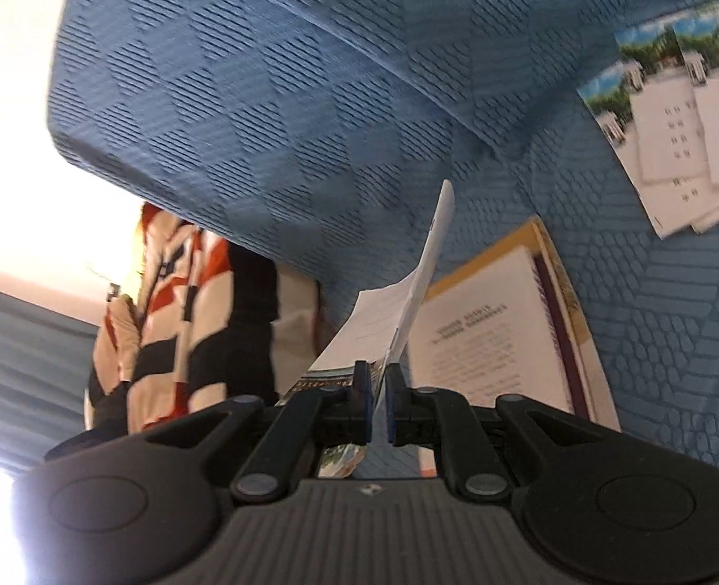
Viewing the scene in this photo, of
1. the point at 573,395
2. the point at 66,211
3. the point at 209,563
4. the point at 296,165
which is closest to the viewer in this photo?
the point at 209,563

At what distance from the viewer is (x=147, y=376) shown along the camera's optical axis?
0.73 m

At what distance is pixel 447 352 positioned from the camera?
1.162ft

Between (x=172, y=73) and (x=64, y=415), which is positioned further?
(x=64, y=415)

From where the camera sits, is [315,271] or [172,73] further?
[315,271]

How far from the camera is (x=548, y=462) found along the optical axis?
5.7 centimetres

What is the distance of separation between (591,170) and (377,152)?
255mm

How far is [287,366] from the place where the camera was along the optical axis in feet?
1.86

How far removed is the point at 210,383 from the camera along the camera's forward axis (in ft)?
1.73

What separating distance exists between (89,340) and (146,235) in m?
2.30

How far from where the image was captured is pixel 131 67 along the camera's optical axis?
32.5cm

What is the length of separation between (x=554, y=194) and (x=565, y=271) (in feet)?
0.28

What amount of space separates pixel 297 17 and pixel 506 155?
0.27m

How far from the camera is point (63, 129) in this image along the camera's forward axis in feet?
1.24

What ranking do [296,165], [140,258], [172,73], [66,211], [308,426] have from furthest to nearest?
[66,211] → [140,258] → [296,165] → [172,73] → [308,426]

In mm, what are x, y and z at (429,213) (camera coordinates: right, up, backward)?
(91, 103, -492)

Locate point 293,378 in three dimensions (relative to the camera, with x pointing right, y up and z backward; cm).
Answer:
(-9.9, -12.8, -55.8)

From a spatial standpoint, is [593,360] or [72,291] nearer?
[593,360]

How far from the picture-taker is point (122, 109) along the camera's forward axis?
369mm

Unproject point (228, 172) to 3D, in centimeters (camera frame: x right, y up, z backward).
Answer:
(-17.3, 15.5, -46.8)

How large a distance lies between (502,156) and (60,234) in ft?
8.76

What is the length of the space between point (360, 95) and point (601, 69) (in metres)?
0.27

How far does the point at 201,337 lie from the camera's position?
0.59 metres
